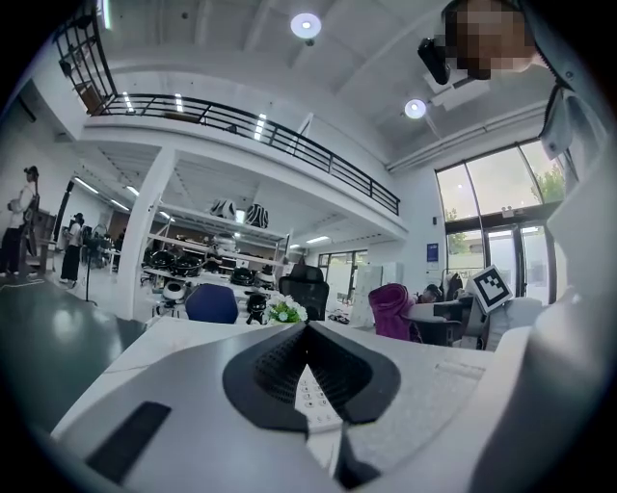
**Could you figure out which of the surface at 306,115 and the surface at 268,240 is farther away?**
surface at 306,115

**Is it the case that the surface at 389,144 is closer to the camera than the surface at 397,273? Return a boolean.**
false

**Please report the distance between the lens and the surface at 300,274. I need it in m. Number only.**
1.4

